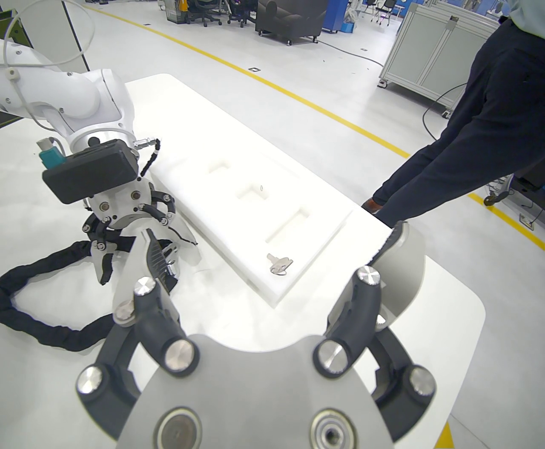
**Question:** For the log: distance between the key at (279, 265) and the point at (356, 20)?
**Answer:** 6538mm.

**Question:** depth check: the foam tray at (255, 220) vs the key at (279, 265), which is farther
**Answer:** The foam tray.

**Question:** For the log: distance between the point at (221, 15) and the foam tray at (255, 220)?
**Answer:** 5492mm.

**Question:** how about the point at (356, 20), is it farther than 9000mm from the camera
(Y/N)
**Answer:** N.

